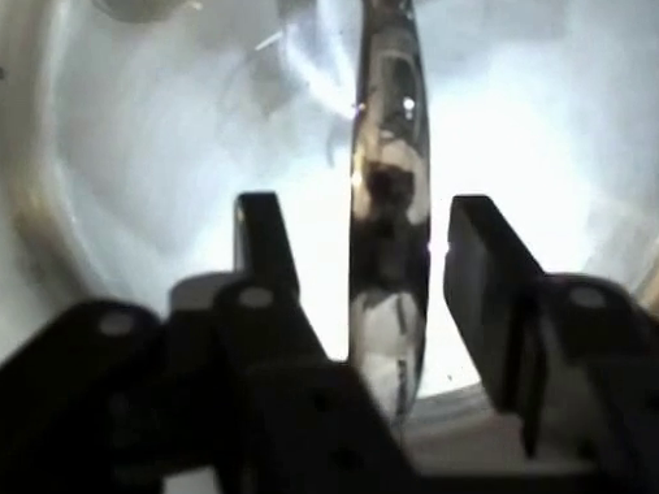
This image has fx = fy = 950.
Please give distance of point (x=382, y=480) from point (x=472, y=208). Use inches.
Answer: About 3.2in.
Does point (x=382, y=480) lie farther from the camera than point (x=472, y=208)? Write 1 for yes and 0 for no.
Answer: 0
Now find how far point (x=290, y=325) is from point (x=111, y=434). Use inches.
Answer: About 1.0in.
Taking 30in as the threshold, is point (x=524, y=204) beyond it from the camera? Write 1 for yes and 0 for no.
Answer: 0
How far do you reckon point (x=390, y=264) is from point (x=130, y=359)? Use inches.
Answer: About 2.6in.
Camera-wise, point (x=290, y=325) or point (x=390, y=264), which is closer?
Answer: Point (x=290, y=325).
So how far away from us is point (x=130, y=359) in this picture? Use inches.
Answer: About 4.4in.
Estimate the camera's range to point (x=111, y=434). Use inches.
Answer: About 4.5in.
